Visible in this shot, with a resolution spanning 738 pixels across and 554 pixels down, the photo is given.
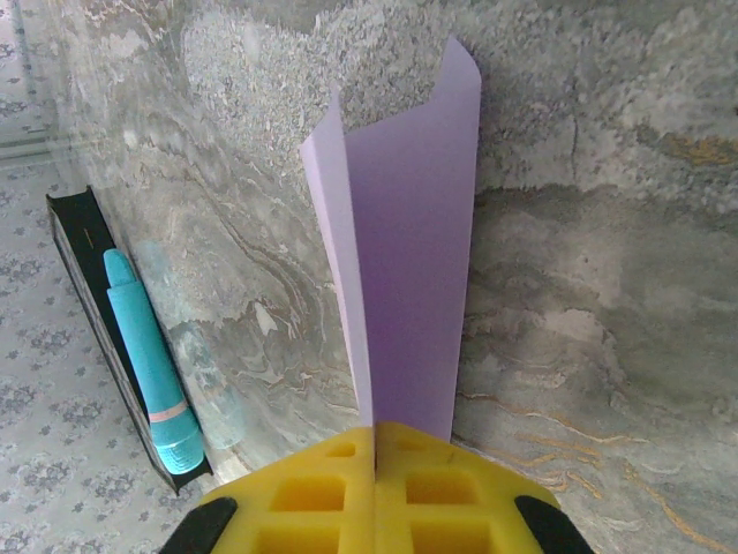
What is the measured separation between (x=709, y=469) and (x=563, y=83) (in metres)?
0.07

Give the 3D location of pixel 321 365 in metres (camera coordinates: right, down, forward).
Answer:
(-0.021, 0.038, 0.195)

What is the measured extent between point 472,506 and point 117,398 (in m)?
0.74

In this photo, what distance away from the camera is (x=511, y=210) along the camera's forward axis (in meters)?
0.10

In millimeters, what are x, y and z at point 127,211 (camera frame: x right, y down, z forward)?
(-215, -58, 396)

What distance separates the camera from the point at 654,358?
0.273 ft

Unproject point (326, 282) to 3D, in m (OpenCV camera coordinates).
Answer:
(-0.016, 0.002, 0.167)

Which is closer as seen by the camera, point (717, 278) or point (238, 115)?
point (717, 278)

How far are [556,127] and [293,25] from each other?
0.09 m

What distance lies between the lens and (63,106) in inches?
18.24

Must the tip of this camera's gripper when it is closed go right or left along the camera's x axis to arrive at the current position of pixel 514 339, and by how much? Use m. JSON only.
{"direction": "right", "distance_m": 0.033}

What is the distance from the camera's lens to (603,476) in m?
0.10

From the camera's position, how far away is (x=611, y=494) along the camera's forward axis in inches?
3.98

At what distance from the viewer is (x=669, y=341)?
0.263 feet

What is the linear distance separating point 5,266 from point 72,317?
0.12m

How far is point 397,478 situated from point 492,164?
65mm

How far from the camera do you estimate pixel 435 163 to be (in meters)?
0.10

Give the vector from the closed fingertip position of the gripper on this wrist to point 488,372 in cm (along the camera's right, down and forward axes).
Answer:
(3.0, -1.1, 2.5)

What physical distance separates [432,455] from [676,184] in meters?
0.06

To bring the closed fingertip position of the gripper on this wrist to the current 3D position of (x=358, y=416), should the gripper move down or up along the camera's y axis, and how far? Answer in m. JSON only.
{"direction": "down", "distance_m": 0.022}

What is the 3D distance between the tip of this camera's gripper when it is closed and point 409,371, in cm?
3.5

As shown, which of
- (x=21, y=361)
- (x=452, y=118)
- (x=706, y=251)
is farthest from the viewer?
(x=21, y=361)

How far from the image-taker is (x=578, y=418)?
0.10 metres

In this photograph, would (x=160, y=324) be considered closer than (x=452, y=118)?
No

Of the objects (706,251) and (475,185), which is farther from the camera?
(475,185)

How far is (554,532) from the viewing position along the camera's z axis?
0.06 m

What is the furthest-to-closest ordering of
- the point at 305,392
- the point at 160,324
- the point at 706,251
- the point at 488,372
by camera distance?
the point at 160,324 → the point at 305,392 → the point at 488,372 → the point at 706,251
